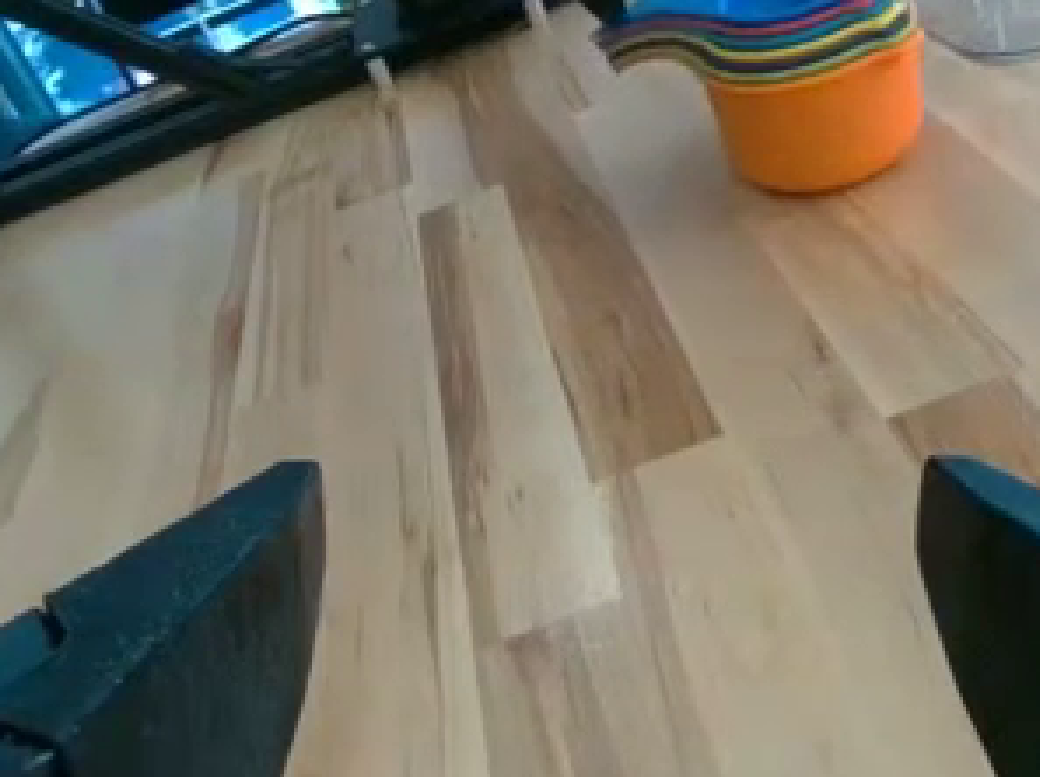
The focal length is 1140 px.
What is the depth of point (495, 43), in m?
0.717
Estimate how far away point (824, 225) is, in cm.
42.7
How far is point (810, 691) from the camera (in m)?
0.268
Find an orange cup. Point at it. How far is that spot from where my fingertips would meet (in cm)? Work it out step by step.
Where the fingertips would meet: pixel (636, 505), depth ≈ 10.9 cm
Orange cup: pixel (821, 131), depth ≈ 42.0 cm
Ahead = object depth - fingertip depth = 42.0 - 10.9 = 31.1 cm
Right of the fingertips ≈ 9.9 cm
Down from the fingertips ≈ -8.6 cm
Distance = √(ahead² + right² + down²) = √(31.1² + 9.9² + (-8.6)²) = 33.8 cm
